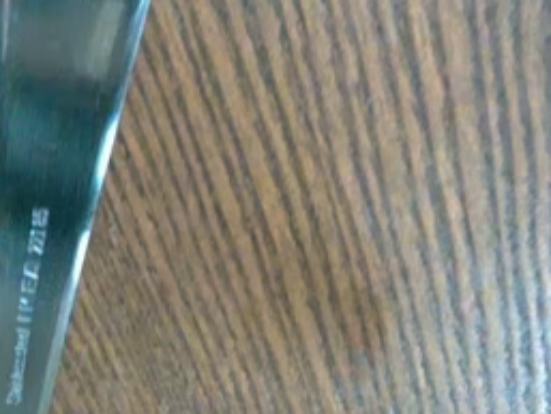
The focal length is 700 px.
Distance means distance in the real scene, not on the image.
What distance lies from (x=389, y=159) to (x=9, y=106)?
0.050m

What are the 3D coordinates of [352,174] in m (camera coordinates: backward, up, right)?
(-0.097, 0.004, 0.010)

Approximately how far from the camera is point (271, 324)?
104 millimetres

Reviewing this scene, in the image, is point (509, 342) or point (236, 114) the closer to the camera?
point (236, 114)

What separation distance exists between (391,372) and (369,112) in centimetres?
4.2

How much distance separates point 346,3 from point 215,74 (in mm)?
18

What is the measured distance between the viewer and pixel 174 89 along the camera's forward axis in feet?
0.287

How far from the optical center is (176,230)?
0.312 feet

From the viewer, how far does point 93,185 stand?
0.291ft

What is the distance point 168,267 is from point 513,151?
0.161 feet

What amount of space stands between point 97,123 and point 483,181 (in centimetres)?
5.3

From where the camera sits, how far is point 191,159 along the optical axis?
92 millimetres

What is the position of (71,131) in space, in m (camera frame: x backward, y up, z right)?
(-0.085, 0.009, -0.026)

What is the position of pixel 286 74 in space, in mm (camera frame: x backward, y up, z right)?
(-89, 17, 1)

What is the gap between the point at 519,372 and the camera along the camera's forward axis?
11.5 cm

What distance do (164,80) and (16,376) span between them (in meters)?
0.049

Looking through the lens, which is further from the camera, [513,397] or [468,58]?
[513,397]

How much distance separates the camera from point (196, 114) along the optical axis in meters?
0.089

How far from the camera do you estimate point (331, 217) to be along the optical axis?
0.099 metres

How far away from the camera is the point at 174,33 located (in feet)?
0.278

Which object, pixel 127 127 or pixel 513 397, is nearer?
pixel 127 127
